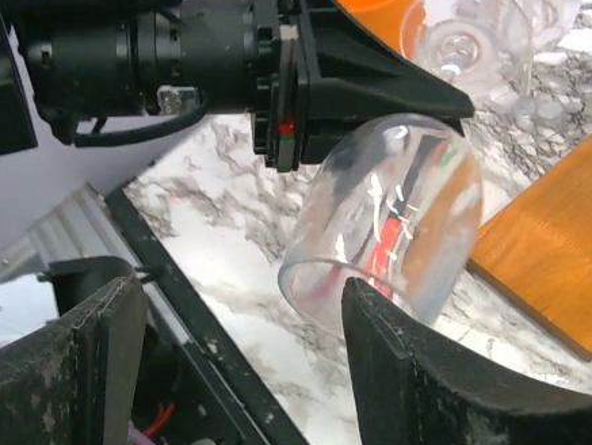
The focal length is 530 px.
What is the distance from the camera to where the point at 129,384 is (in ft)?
0.434

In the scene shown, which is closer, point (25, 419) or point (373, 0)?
point (25, 419)

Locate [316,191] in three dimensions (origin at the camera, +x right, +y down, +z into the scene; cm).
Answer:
(0.8, -1.2, 21.9)

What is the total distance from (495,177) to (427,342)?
16.54 inches

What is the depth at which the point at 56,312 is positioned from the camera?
0.341 meters

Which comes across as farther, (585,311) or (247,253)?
(247,253)

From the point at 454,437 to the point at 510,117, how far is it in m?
0.502

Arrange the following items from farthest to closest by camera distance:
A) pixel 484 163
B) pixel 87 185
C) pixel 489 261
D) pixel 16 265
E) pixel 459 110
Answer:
pixel 87 185
pixel 16 265
pixel 484 163
pixel 489 261
pixel 459 110

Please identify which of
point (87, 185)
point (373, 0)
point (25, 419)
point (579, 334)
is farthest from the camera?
point (87, 185)

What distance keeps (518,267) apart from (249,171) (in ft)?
0.954

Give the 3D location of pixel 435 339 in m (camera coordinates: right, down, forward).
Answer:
(0.025, 0.021, 0.099)

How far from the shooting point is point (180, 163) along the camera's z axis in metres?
0.622

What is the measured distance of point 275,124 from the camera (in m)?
0.246

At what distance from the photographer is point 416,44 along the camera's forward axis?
1.488ft

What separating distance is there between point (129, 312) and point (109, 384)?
2.2cm

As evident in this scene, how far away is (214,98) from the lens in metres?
0.249

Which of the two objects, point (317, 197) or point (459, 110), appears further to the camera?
point (459, 110)

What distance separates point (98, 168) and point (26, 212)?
10.0 cm

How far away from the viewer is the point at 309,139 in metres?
0.252

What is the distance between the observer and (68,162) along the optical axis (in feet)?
2.029

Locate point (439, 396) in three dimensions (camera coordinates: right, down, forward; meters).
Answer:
(0.019, 0.023, 0.072)

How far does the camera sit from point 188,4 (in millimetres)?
242

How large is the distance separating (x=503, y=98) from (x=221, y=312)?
34.2 centimetres
